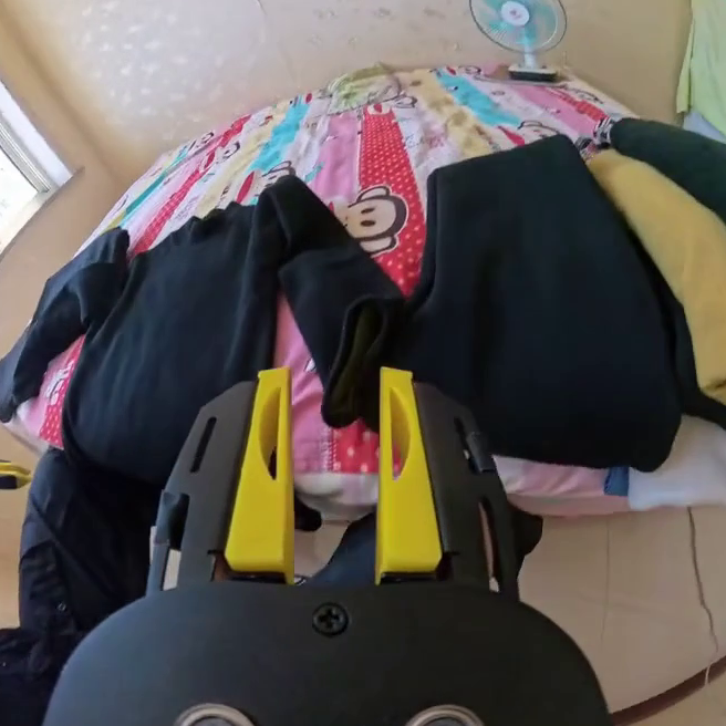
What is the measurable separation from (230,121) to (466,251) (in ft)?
7.467

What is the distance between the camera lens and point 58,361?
65.3cm

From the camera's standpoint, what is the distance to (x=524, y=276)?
26.0 cm

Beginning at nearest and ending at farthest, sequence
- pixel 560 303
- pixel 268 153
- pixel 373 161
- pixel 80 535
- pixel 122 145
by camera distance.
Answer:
pixel 560 303
pixel 80 535
pixel 373 161
pixel 268 153
pixel 122 145

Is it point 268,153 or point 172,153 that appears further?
point 172,153

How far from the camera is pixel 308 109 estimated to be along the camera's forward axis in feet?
4.244

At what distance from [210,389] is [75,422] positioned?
1.162ft

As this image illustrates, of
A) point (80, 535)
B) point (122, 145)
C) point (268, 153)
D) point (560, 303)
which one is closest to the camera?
point (560, 303)

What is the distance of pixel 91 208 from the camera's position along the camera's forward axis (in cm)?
167.8

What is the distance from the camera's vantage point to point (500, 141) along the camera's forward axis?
677mm

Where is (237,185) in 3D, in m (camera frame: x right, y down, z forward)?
(-0.409, -0.608, 0.903)

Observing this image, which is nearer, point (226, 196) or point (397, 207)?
point (397, 207)

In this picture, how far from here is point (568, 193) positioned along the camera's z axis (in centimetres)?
26.0

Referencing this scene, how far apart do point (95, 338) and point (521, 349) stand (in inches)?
31.28

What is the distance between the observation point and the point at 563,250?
0.245 m

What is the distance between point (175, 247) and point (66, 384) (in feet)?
1.537

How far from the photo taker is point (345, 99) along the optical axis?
1221 mm

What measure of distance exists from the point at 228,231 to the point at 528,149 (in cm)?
62.4

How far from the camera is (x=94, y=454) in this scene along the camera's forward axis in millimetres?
429

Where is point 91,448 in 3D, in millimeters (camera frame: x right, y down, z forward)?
(-512, 158, 430)

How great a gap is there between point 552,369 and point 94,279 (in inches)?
39.93

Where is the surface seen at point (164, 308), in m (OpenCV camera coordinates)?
(-0.401, -0.118, 0.547)
